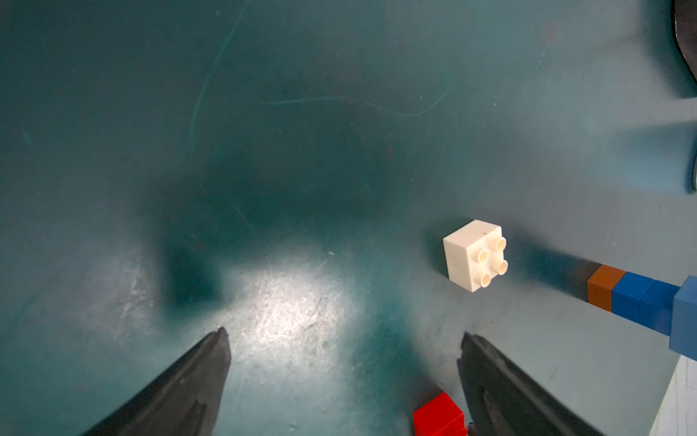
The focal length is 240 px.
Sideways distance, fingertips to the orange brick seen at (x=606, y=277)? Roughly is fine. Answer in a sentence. The lateral move that lines the hand up with the orange brick seen at (x=606, y=277) is 0.27 metres to the right.
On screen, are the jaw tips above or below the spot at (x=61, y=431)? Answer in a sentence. The jaw tips appear above the spot at (x=61, y=431) in the picture.
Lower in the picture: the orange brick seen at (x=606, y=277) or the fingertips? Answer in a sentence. In the picture, the fingertips appear lower than the orange brick seen at (x=606, y=277).
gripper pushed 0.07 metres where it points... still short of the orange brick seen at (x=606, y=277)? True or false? true
